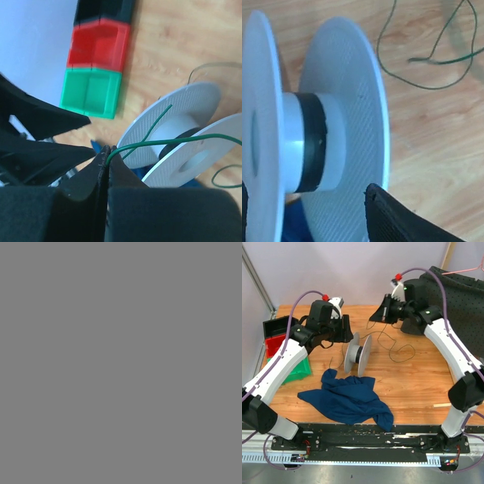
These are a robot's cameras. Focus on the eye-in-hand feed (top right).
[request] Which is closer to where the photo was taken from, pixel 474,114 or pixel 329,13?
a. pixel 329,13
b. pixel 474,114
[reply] a
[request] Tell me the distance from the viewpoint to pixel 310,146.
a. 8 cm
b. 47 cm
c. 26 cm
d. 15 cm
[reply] c
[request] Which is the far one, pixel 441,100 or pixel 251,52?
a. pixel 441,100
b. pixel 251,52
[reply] a
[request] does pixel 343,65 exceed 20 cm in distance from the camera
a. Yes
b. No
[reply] a
